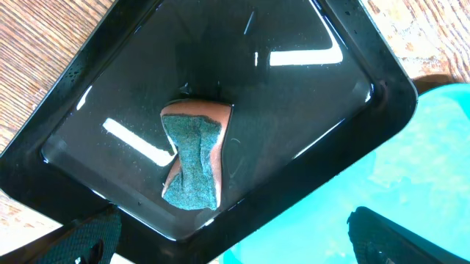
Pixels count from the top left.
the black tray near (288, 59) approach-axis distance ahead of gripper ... 12.1 centimeters
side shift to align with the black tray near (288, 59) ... 4.1 centimeters to the right
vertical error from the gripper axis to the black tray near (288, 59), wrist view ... 4.3 centimeters up
